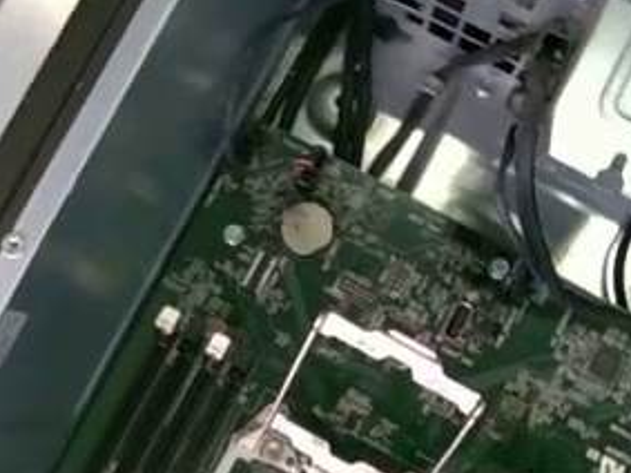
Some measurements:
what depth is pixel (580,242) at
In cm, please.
35.1 cm from the camera.
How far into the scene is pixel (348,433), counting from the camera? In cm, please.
Maybe 32.3 cm.
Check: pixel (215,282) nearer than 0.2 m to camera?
No
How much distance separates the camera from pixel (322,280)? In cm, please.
About 33.4 cm.
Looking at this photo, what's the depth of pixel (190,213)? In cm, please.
The depth is 33.6 cm.
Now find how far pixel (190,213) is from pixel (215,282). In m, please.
Close to 0.027 m.
